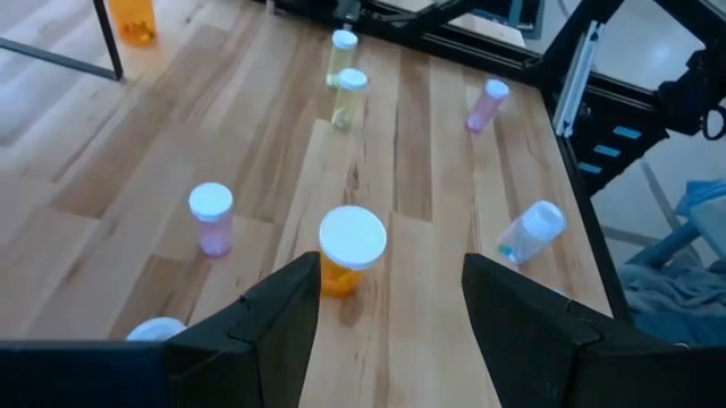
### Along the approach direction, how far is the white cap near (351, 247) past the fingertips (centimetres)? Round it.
about 12 centimetres

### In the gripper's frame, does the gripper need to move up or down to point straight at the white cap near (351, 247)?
down

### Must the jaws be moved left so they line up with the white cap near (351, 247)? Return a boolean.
true

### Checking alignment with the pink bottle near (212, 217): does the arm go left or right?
left

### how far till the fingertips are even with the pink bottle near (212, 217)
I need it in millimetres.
about 118 millimetres

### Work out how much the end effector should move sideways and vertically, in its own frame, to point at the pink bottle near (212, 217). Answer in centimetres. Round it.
11 centimetres left, 3 centimetres down

